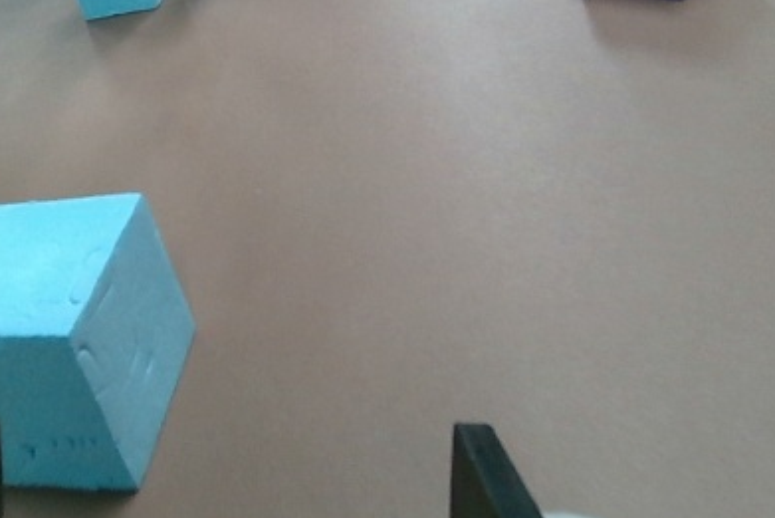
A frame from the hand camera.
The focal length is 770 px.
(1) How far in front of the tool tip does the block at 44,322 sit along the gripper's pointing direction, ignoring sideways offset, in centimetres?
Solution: Roughly 2.7 centimetres.
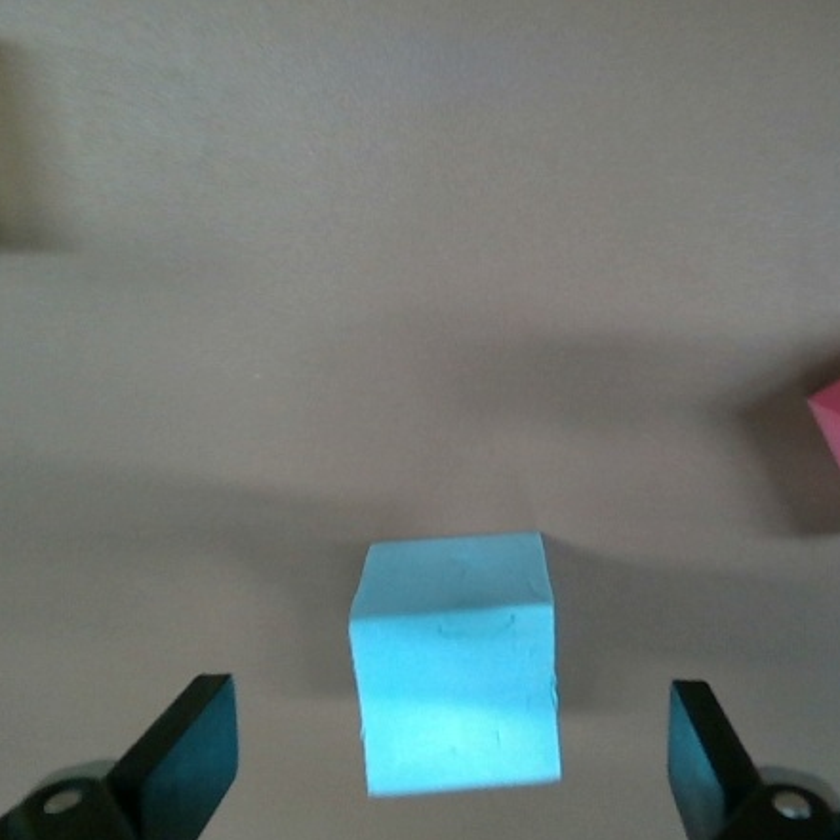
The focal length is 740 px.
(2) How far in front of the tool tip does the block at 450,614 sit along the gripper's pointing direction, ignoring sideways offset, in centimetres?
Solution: Roughly 5.2 centimetres.
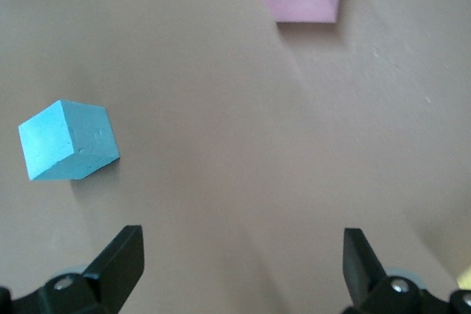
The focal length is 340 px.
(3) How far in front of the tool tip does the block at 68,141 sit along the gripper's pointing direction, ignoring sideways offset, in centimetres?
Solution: Roughly 15.7 centimetres.
